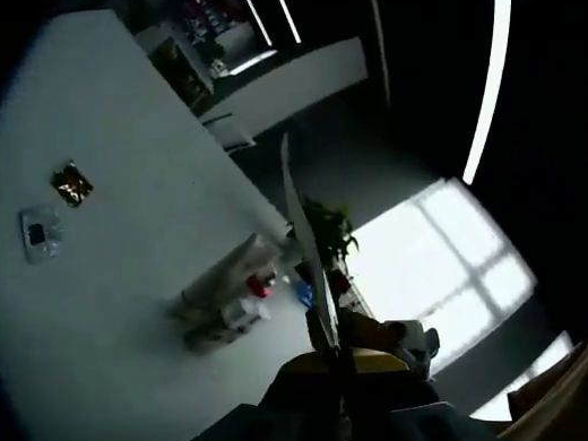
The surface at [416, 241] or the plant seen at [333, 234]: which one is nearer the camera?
The plant seen at [333, 234].
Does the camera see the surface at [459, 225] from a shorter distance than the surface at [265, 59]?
Yep.
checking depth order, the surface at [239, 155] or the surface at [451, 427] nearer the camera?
The surface at [451, 427].
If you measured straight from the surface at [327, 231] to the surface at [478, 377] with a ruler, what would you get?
2.1 m.
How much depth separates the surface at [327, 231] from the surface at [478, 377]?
0.3 m.
